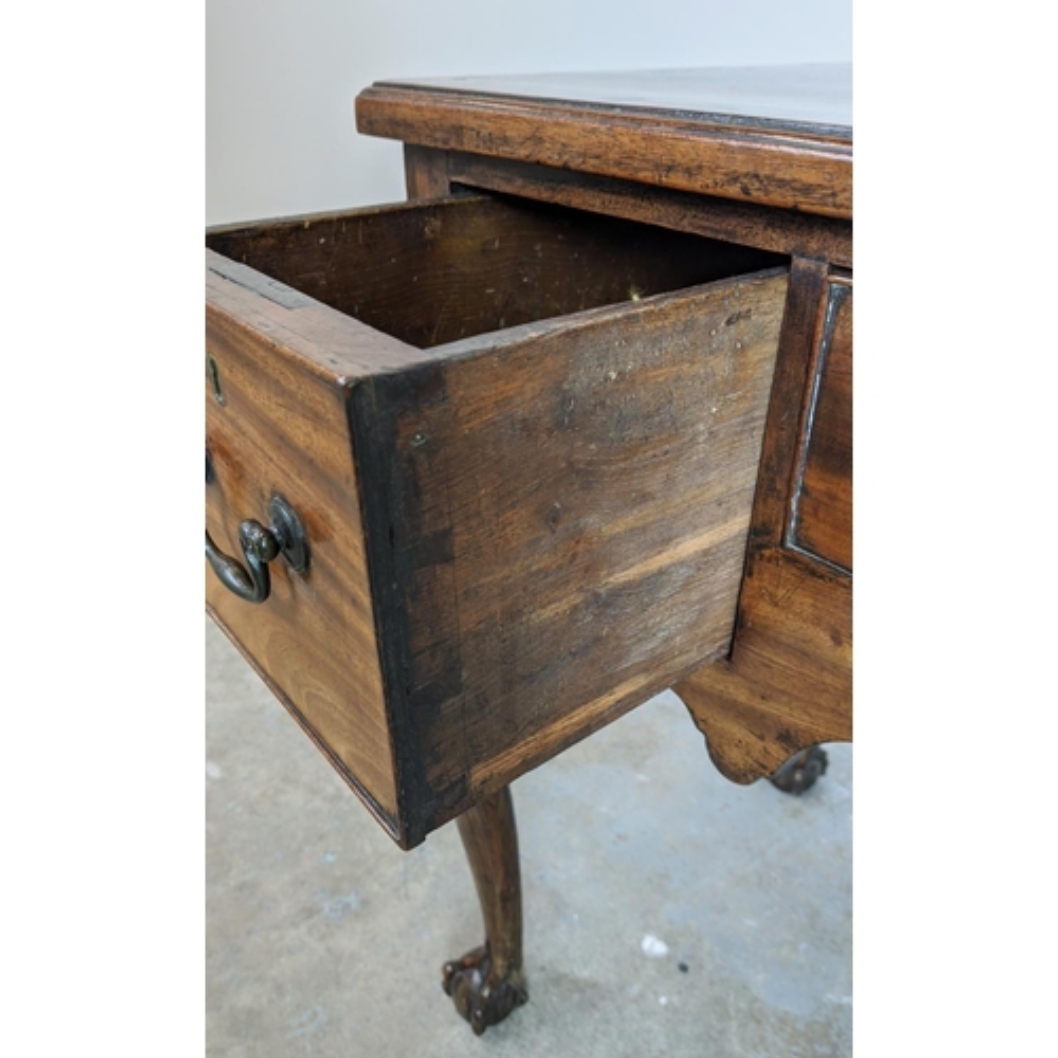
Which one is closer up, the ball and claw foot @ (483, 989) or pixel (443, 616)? pixel (443, 616)
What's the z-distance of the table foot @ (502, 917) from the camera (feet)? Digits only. 5.3
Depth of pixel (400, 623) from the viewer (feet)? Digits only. 3.3
